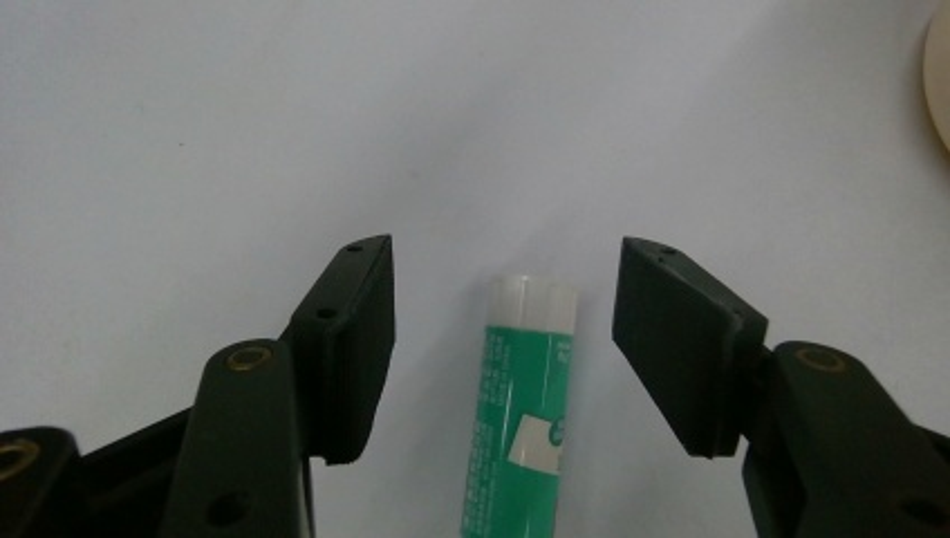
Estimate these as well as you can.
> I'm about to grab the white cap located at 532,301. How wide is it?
14mm
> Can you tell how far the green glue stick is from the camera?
123mm
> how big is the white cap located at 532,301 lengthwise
22mm
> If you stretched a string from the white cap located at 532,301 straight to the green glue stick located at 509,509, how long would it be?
53mm
